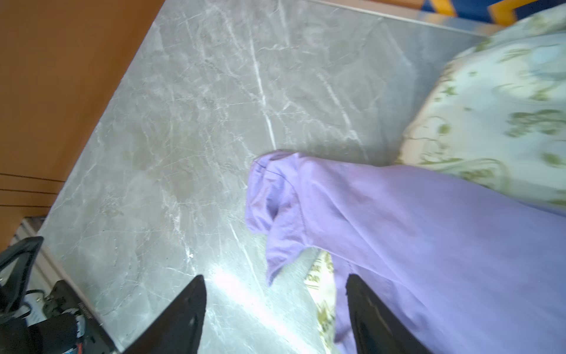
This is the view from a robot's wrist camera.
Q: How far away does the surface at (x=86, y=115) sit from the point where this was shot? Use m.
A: 0.527
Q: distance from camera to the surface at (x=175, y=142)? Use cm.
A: 41.3
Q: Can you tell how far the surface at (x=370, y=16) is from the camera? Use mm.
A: 348
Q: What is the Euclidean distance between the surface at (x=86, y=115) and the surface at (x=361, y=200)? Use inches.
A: 27.3
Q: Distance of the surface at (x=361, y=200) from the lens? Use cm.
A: 21.6
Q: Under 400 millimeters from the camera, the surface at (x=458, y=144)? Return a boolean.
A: True
